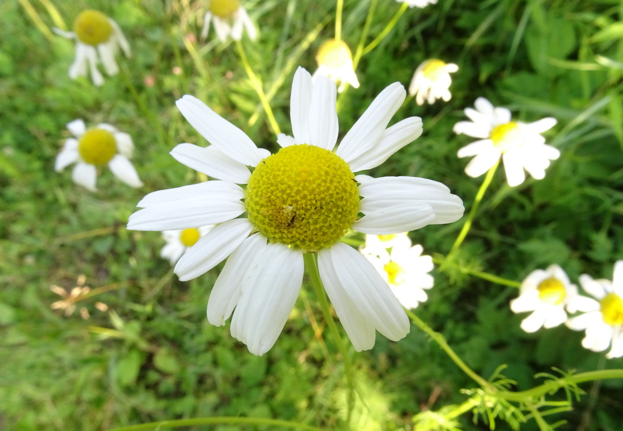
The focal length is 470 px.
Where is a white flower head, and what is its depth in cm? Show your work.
Position in the image: (297, 212)
Edge pixels: (127, 227), (446, 187)
Size in the image = √((446 − 127)² + (227 − 187)²) = 321 px
True size ≈ 3.1 cm
Distance from the camera = focal length × true size ÷ size in the image = 470 × 3.1 ÷ 321 = 4.5 cm
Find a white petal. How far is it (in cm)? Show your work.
Position in the image: (345, 305)
Edge pixels: (318, 253), (369, 349)
Size in the image = √((369 − 318)² + (349 − 253)²) = 109 px
True size ≈ 1.1 cm
Distance from the camera = focal length × true size ÷ size in the image = 470 × 1.1 ÷ 109 = 4.7 cm
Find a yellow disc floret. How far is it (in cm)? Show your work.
Position in the image: (302, 197)
Edge pixels: (246, 193), (358, 202)
Size in the image = √((358 − 246)² + (202 − 193)²) = 112 px
True size ≈ 1.1 cm
Distance from the camera = focal length × true size ÷ size in the image = 470 × 1.1 ÷ 112 = 4.6 cm
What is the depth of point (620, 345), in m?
0.064
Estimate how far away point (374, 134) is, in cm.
5.1
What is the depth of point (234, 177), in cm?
5.1
